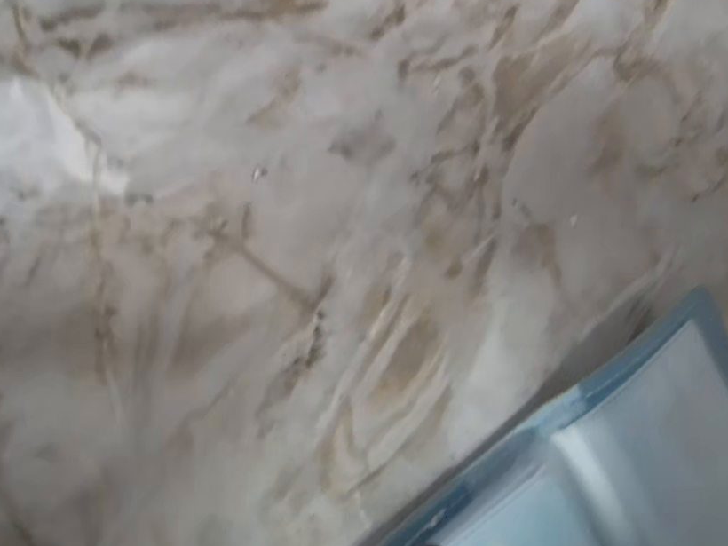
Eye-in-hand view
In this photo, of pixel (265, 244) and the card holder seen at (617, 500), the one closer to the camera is pixel (265, 244).
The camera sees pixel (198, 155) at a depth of fifteen centimetres.
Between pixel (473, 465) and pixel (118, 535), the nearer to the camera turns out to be pixel (118, 535).
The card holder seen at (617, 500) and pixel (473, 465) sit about four centimetres from each other.
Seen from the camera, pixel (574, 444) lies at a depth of eighteen centimetres.
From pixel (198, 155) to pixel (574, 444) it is twelve centimetres.
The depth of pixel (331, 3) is seventeen centimetres.
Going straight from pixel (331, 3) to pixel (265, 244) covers seven centimetres.
